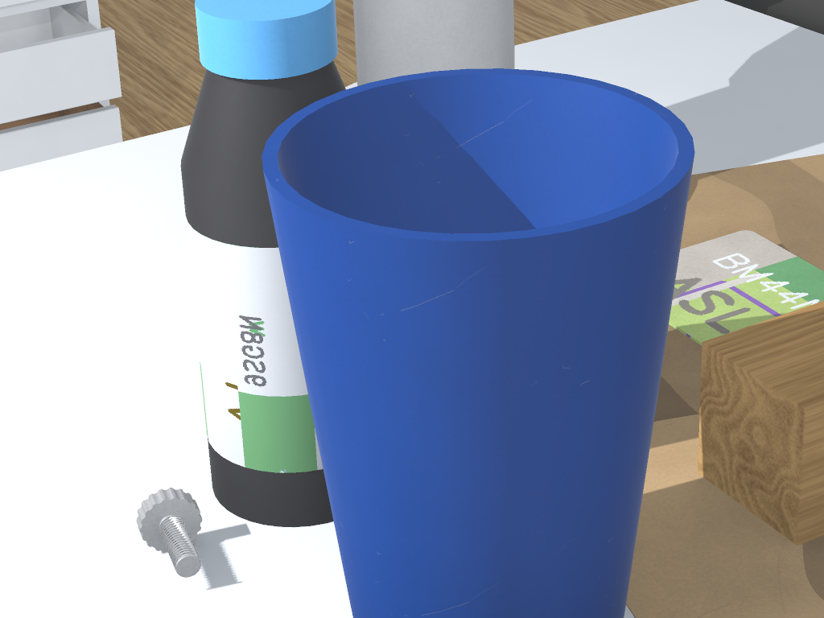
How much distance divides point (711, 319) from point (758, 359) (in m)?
0.09

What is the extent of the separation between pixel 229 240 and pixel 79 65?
1.79 m

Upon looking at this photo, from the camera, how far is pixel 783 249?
588 millimetres

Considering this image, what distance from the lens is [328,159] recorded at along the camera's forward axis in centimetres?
41.1

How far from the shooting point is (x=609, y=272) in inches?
14.24

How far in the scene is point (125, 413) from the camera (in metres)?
0.52

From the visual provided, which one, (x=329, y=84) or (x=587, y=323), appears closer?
(x=587, y=323)

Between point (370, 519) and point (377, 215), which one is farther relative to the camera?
point (377, 215)

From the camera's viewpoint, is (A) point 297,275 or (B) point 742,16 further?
(B) point 742,16

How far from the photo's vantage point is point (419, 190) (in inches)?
16.79

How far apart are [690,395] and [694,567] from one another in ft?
0.25

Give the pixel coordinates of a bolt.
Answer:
[172,527]

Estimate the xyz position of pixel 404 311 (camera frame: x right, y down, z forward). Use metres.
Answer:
(-0.001, 0.000, 0.361)

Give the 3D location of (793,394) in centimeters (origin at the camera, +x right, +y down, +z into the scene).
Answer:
(8.4, 1.9, 44.6)

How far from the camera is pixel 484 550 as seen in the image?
1.276ft

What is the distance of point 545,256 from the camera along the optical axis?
353 mm

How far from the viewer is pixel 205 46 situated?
431mm

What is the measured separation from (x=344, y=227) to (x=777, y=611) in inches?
5.67
